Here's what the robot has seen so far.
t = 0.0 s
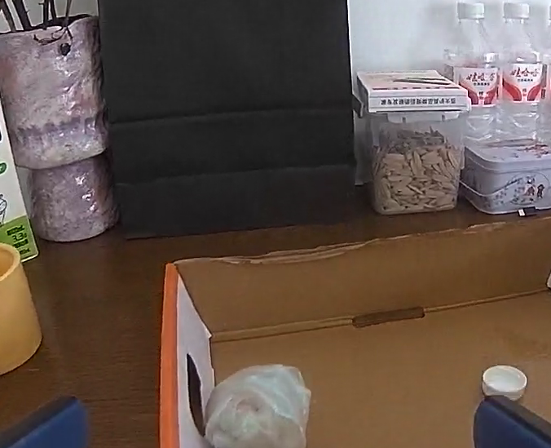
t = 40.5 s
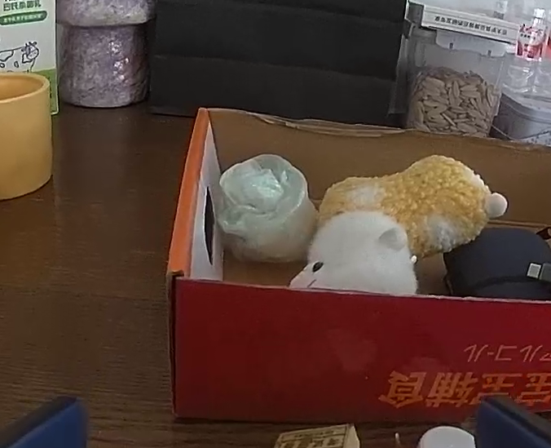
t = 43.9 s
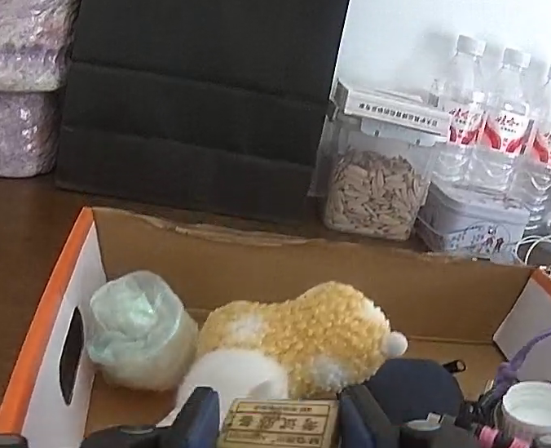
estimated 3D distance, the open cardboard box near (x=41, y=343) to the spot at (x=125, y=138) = 373 mm.
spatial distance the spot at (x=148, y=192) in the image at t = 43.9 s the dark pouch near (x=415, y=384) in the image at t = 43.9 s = 365 mm.
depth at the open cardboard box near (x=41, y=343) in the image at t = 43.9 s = 234 mm.
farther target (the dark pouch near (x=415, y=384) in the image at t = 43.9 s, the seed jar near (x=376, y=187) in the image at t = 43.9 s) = The seed jar.
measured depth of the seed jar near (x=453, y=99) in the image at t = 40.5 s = 623 mm.
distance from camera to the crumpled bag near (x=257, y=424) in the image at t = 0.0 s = 308 mm.
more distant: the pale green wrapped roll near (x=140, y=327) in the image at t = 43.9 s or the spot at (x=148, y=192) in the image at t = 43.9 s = The spot at (x=148, y=192) in the image at t = 43.9 s.
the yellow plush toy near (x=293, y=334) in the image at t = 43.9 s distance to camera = 298 mm.
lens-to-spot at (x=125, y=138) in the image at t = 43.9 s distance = 579 mm.
